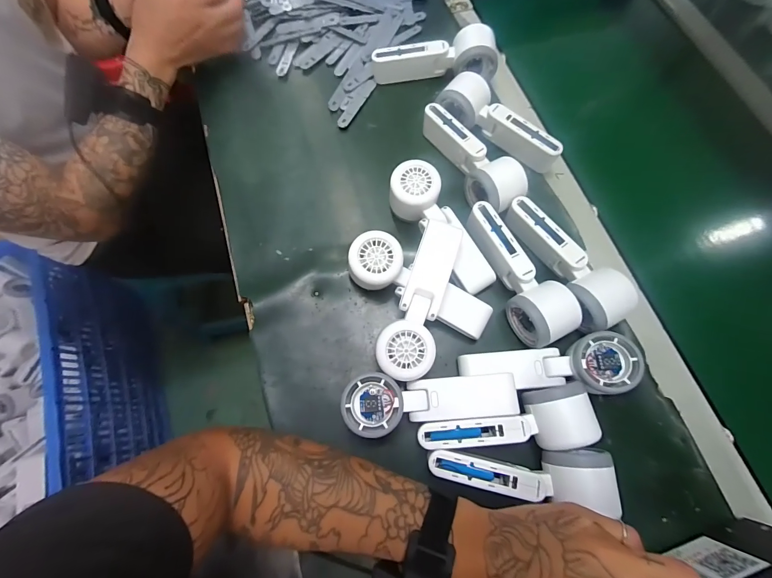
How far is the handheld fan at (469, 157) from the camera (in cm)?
43.9
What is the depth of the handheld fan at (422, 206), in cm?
41.0
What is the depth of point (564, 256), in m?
0.360
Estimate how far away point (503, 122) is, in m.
0.427
